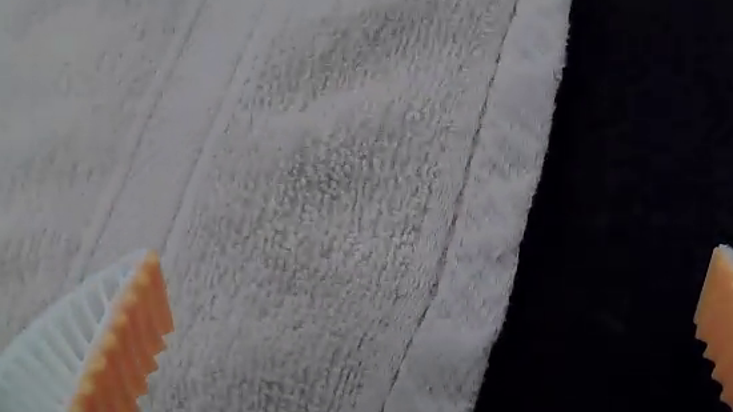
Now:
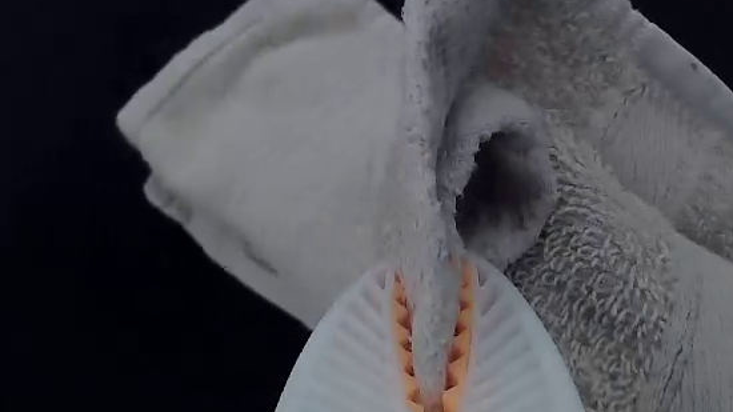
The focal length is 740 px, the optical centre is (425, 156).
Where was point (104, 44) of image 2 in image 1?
out of view
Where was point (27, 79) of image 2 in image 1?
out of view
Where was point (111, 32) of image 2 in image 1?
out of view
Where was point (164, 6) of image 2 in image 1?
out of view
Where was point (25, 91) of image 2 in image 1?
out of view
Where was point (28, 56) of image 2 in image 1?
out of view
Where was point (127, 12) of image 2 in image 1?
out of view
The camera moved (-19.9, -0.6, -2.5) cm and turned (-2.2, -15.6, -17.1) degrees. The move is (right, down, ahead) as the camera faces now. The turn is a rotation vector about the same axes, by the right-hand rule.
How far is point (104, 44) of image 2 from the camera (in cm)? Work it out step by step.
Match in image 1: out of view, so can't triangulate
Depth ≈ 35.5 cm
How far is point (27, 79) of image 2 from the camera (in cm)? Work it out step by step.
Match in image 1: out of view, so can't triangulate
Depth ≈ 36.2 cm
